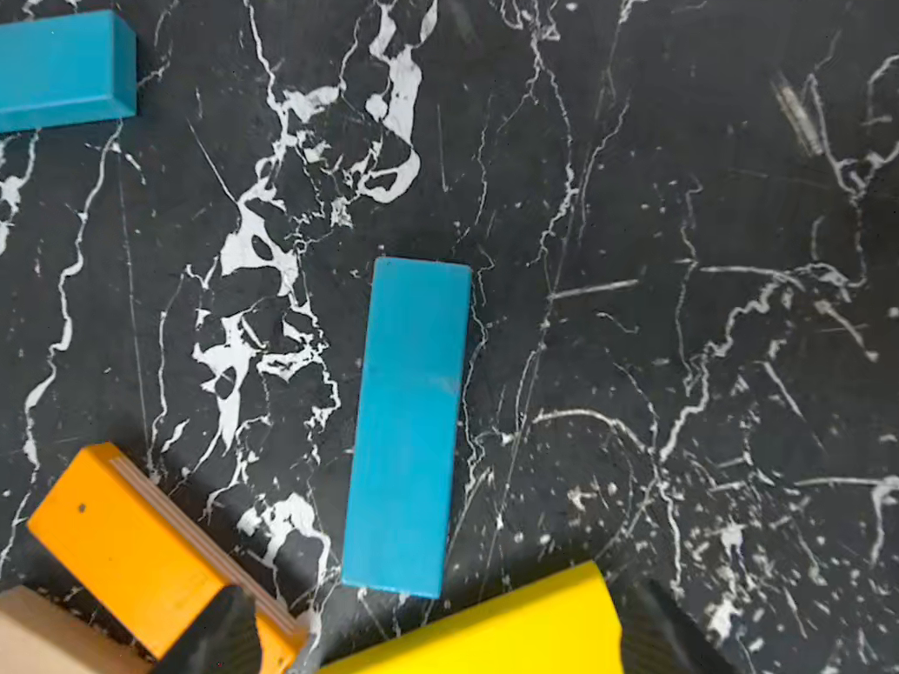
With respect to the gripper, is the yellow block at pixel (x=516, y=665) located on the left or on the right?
Right.
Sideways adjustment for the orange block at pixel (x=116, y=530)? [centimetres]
Left by 9.9 centimetres.
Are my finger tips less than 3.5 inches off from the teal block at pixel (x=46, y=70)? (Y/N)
N.
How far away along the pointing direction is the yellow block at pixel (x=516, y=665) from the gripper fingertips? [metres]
0.039 metres.
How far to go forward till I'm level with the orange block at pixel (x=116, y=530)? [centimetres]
6.2 centimetres.
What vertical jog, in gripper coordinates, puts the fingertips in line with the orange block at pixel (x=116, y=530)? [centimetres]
Down by 5.3 centimetres.
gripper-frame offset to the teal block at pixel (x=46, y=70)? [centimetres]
Left by 13.1 centimetres / up by 5.9 centimetres / forward by 13.6 centimetres.
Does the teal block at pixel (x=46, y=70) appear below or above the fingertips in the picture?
Above.
